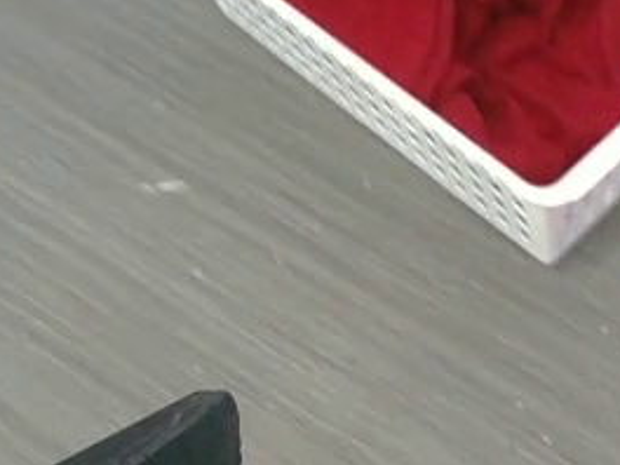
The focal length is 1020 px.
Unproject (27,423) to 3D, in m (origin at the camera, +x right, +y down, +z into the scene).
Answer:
(-0.135, 0.096, 0.541)

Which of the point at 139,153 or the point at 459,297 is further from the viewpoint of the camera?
the point at 139,153

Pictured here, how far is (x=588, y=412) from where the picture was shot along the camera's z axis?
0.469 metres

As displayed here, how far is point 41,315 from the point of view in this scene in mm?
570

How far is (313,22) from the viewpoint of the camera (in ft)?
1.778

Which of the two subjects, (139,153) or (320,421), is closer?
(320,421)

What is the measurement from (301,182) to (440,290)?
0.104 meters

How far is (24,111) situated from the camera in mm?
640

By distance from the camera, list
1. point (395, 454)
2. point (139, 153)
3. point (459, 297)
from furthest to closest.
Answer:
point (139, 153) → point (459, 297) → point (395, 454)

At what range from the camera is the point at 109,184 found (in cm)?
60.1

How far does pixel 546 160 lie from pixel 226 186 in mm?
179

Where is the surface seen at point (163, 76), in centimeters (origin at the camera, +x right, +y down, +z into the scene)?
(-8.0, -9.0, 63.1)

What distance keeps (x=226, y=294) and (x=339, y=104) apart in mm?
128

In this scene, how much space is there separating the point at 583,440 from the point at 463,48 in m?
0.213

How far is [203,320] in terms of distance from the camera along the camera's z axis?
54.6cm

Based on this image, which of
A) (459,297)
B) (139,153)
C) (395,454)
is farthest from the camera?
(139,153)

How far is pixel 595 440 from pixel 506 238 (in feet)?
0.392

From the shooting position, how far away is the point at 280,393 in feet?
1.691

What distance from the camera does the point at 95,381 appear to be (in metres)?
0.544

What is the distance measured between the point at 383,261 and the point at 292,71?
139 mm

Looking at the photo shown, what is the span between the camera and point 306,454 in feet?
1.628

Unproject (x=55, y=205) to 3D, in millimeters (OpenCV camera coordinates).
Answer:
(-133, -14, 602)
